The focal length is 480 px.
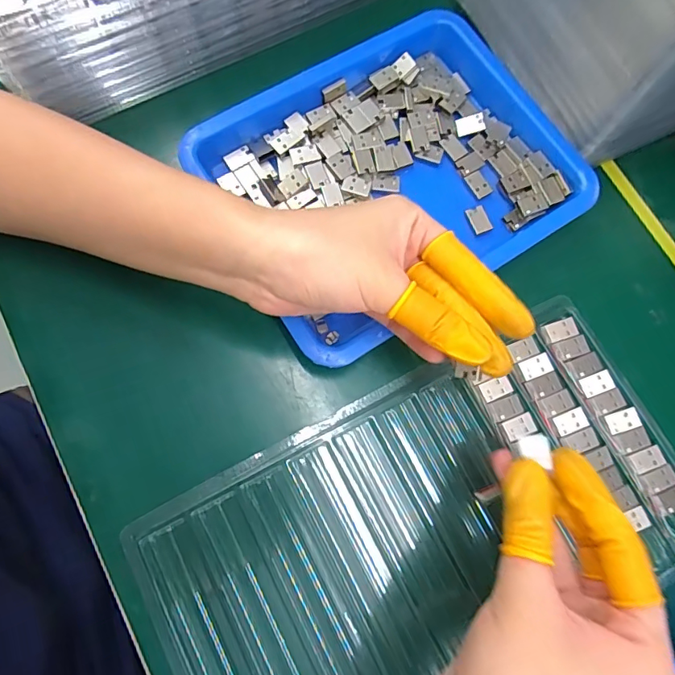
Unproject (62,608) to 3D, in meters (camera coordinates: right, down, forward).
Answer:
(-0.191, 0.188, 0.329)

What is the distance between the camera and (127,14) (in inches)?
10.38

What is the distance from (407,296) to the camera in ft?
0.685

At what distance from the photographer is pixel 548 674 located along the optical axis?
173mm

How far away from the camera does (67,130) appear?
0.758ft

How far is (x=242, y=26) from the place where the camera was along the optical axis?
12.13 inches

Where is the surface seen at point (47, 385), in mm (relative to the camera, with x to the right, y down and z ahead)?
(-167, 28, 270)

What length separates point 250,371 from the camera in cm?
28.8

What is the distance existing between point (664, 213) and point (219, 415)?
326 mm

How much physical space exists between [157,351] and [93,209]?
92 millimetres

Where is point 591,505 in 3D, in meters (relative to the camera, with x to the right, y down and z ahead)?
(0.105, 0.070, 0.201)

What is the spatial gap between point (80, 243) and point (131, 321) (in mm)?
55

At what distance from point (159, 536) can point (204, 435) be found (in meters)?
0.057

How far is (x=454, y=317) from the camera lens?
0.212 metres

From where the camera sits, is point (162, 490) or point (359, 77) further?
point (359, 77)

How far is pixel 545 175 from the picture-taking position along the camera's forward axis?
30.7cm

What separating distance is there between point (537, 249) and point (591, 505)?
17.0cm

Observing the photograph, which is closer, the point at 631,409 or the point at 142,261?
the point at 142,261

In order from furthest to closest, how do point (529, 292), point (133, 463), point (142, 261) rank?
1. point (529, 292)
2. point (133, 463)
3. point (142, 261)

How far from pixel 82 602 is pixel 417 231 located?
1.155 feet

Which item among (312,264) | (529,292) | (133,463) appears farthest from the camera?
(529,292)

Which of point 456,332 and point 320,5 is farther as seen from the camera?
point 320,5

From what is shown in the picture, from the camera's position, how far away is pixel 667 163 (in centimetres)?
33.3
